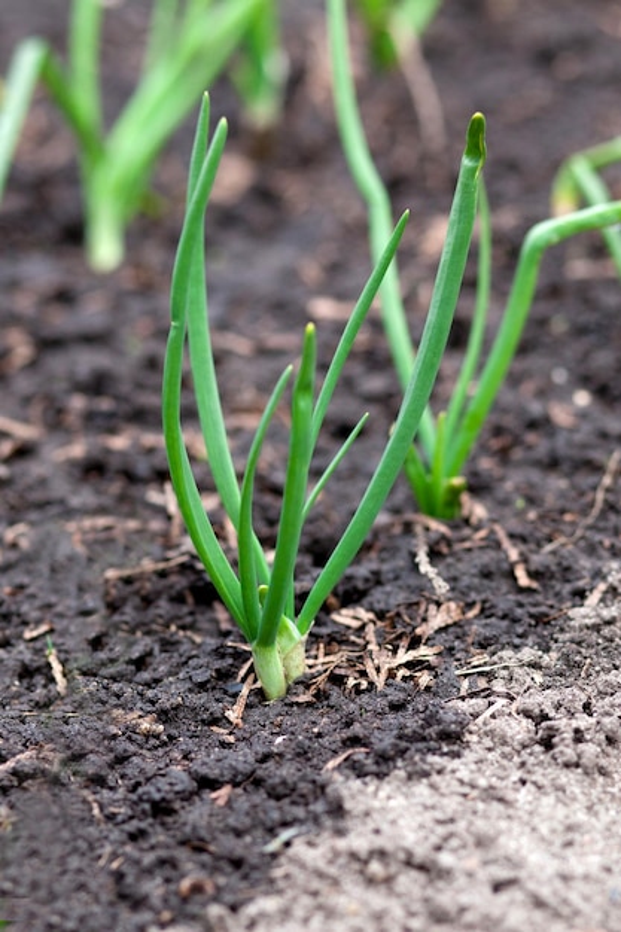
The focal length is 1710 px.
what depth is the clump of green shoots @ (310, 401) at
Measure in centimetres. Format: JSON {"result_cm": 46.8}
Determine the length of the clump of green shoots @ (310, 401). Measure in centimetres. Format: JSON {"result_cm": 18.0}
